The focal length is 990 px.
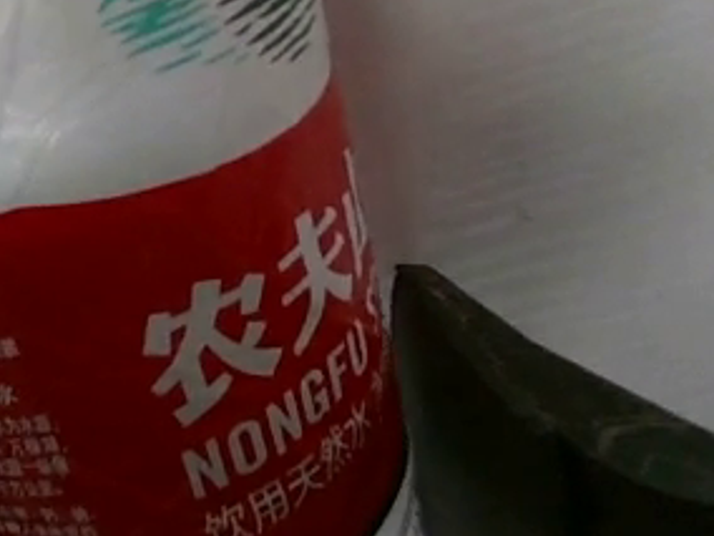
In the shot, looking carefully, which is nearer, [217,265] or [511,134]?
[217,265]

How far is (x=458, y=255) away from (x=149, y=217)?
0.076 m

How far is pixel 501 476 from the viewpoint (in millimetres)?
102

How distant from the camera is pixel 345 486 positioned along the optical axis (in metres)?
0.105

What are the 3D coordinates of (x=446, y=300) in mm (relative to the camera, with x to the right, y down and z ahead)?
(11, 4, 129)

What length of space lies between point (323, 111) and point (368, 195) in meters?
0.051

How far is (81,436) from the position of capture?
8.9 centimetres

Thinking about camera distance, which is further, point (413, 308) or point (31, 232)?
point (413, 308)

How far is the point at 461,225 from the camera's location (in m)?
0.148

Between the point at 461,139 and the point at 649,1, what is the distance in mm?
30

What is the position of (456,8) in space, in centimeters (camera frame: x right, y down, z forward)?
(1.3, -3.4, 13.1)

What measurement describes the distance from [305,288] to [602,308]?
75 millimetres

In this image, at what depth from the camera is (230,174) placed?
8.4 centimetres

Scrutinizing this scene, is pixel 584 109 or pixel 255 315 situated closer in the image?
pixel 255 315

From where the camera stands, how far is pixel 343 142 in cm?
10.1

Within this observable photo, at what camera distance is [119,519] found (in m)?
0.093

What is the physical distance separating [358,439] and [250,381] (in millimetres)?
18

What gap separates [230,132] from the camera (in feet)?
0.273

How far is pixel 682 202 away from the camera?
0.483 ft

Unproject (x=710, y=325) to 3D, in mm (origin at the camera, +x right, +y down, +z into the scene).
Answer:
(52, 8, 158)
